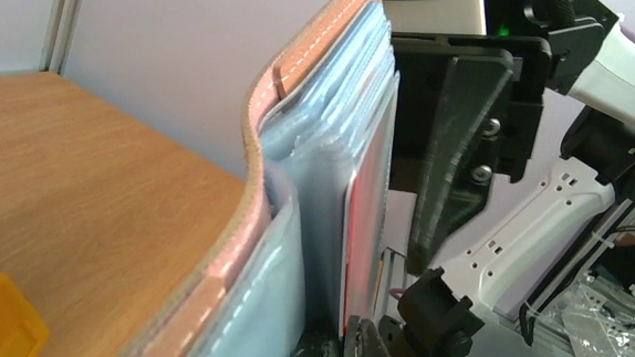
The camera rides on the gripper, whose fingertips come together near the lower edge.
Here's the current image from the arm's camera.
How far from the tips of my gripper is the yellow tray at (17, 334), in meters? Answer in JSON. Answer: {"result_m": 0.344}
